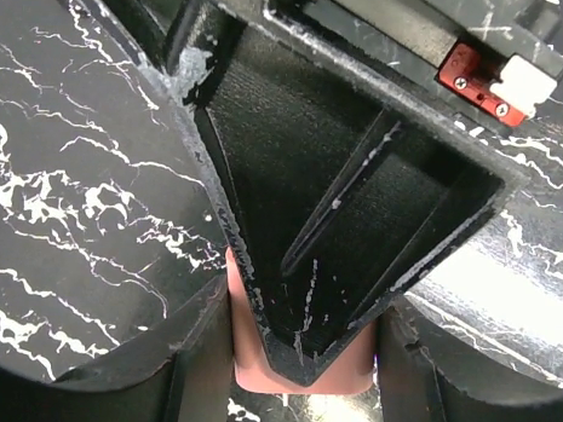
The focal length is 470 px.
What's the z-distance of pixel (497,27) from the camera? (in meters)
About 0.072 m.
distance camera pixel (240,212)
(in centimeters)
Looks like 10.4 cm.
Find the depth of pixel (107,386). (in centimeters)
It's roughly 6.8 cm from the lens.
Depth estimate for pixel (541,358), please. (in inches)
Depth: 12.5 in.
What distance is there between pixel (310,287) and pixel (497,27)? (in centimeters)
That's roughly 6.5 cm.
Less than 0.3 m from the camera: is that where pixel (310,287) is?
Yep.
